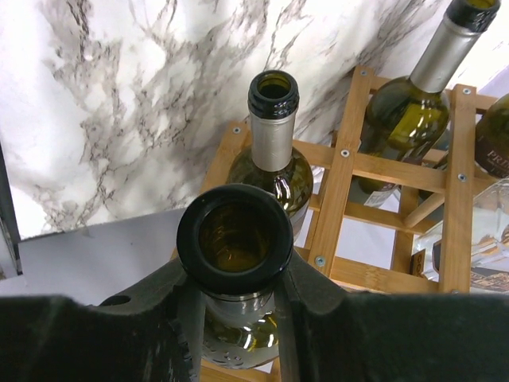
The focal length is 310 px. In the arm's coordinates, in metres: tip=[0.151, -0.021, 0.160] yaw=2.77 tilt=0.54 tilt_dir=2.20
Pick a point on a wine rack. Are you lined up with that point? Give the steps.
Wine rack: at (455, 186)
Going straight down, the gripper lands at: (145, 42)
Gap right in the picture ≈ 0.192 m
Gap up in the picture ≈ -0.103 m
Picture right, in the arm's axes = (cos(yaw), sin(yaw)) = (cos(2.77), sin(2.77)) = (-0.932, 0.363)
Picture up, in the arm's axes = (-sin(yaw), cos(yaw)) = (-0.363, -0.932)
Move = gap right · picture right + gap up · picture up = 0.192 · (-0.932, 0.363) + (-0.103) · (-0.363, -0.932) = (-0.142, 0.166) m
Goal = tip + move = (0.151, -0.021) + (-0.142, 0.166) = (0.009, 0.145) m
Length of the move = √((-0.142)² + 0.166²) = 0.218 m
Lined up (within 0.02 m)? 0.218 ≥ 0.02, so no
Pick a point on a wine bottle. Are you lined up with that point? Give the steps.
Wine bottle: at (271, 165)
Going straight down, the gripper lands at: (145, 42)
Gap right in the picture ≈ 0.046 m
Gap up in the picture ≈ -0.056 m
Picture right, in the arm's axes = (cos(yaw), sin(yaw)) = (cos(2.77), sin(2.77)) = (-0.932, 0.363)
Picture up, in the arm's axes = (-sin(yaw), cos(yaw)) = (-0.363, -0.932)
Move = gap right · picture right + gap up · picture up = 0.046 · (-0.932, 0.363) + (-0.056) · (-0.363, -0.932) = (-0.023, 0.069) m
Goal = tip + move = (0.151, -0.021) + (-0.023, 0.069) = (0.128, 0.048) m
Length of the move = √((-0.023)² + 0.069²) = 0.073 m
Lined up (within 0.02 m)? 0.073 ≥ 0.02, so no
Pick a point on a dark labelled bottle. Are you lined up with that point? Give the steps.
Dark labelled bottle: at (407, 113)
Going straight down, the gripper lands at: (145, 42)
Gap right in the picture ≈ 0.185 m
Gap up in the picture ≈ -0.080 m
Picture right, in the arm's axes = (cos(yaw), sin(yaw)) = (cos(2.77), sin(2.77)) = (-0.932, 0.363)
Picture up, in the arm's axes = (-sin(yaw), cos(yaw)) = (-0.363, -0.932)
Move = gap right · picture right + gap up · picture up = 0.185 · (-0.932, 0.363) + (-0.080) · (-0.363, -0.932) = (-0.143, 0.142) m
Goal = tip + move = (0.151, -0.021) + (-0.143, 0.142) = (0.008, 0.121) m
Length of the move = √((-0.143)² + 0.142²) = 0.202 m
Lined up (within 0.02 m)? 0.202 ≥ 0.02, so no
